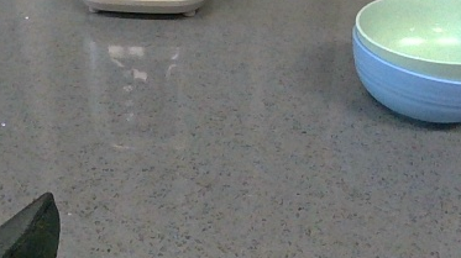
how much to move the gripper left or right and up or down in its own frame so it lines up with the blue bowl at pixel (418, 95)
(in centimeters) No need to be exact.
Right by 14 centimeters and down by 10 centimeters
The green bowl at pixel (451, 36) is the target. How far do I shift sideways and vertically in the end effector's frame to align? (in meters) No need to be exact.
Right by 0.20 meters and down by 0.09 meters
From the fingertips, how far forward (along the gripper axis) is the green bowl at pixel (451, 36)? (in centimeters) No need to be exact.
About 33 centimeters
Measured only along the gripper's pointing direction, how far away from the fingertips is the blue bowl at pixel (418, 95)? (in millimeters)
About 237 millimeters
